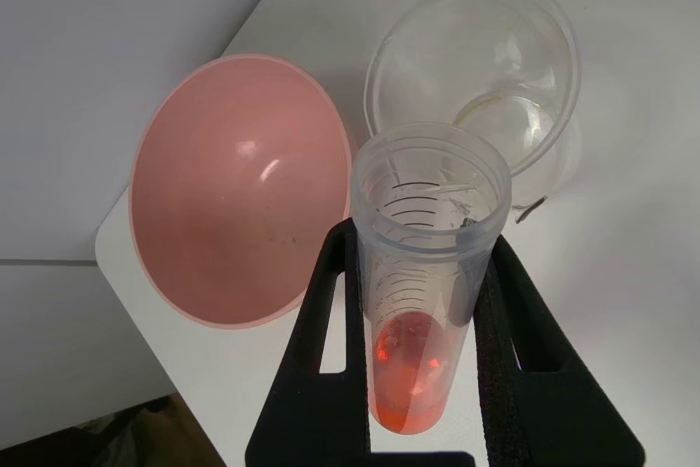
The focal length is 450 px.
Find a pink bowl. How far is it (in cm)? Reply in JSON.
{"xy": [239, 202], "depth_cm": 31.7}
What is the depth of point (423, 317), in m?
0.109
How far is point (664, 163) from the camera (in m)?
0.234
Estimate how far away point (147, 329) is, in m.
0.366
